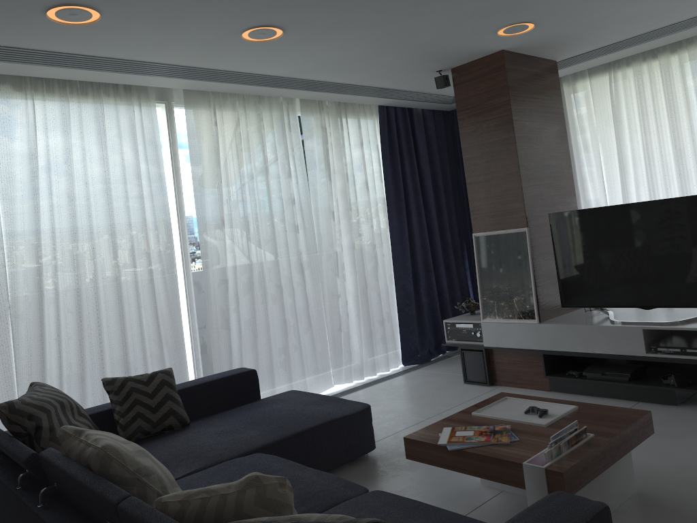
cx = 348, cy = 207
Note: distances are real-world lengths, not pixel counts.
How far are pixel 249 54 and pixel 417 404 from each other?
9.13 ft

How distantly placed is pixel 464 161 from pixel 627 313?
1644 mm

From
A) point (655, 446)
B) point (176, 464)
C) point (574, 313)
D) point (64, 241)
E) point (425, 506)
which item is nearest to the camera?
point (425, 506)

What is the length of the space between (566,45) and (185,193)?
3.17 meters

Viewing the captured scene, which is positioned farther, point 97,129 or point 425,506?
point 97,129

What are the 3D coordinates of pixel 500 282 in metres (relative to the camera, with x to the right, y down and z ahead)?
(1.17, 0.57, 4.61)

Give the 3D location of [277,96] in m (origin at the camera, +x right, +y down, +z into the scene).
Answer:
(-0.60, -0.94, 5.08)

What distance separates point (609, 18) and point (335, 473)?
3410mm

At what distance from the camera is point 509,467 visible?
2.36 m

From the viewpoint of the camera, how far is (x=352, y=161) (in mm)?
5729

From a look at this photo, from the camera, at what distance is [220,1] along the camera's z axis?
3.04m

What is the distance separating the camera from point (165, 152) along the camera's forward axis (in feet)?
15.1

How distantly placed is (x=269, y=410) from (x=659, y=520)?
2085 millimetres

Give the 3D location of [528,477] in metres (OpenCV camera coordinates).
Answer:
(0.69, 1.03, 2.30)

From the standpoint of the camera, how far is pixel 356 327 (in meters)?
5.44

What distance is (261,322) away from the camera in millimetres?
4809

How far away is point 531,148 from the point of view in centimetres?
461

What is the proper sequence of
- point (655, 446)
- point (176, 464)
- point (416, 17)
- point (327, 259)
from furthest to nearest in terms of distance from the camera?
point (327, 259) > point (416, 17) > point (655, 446) > point (176, 464)

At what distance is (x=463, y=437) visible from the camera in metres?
2.65

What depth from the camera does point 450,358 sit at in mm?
5899

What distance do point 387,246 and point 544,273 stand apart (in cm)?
172

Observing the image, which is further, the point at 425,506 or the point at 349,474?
the point at 349,474

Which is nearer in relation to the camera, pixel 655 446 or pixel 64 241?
pixel 655 446
